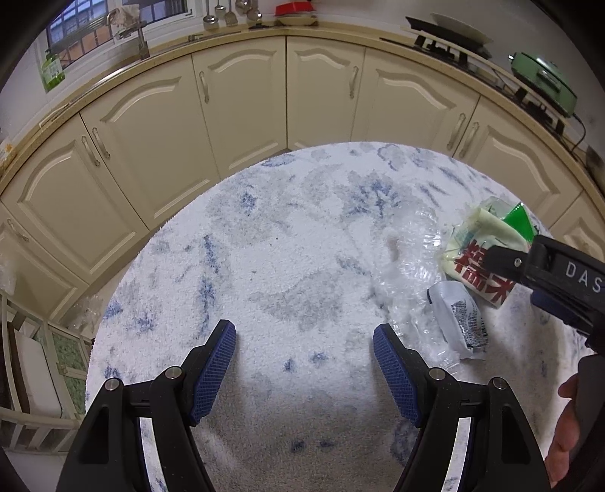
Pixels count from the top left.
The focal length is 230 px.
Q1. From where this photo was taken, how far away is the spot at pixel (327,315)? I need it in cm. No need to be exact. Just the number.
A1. 13

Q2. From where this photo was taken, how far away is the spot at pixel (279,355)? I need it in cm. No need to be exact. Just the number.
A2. 12

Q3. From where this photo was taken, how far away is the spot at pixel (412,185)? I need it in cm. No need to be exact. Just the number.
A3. 20

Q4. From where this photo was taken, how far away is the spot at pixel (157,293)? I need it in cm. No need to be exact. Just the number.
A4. 13

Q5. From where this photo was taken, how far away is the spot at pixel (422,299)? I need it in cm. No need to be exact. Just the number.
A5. 13

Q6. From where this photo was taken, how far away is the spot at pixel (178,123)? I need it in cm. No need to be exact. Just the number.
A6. 70

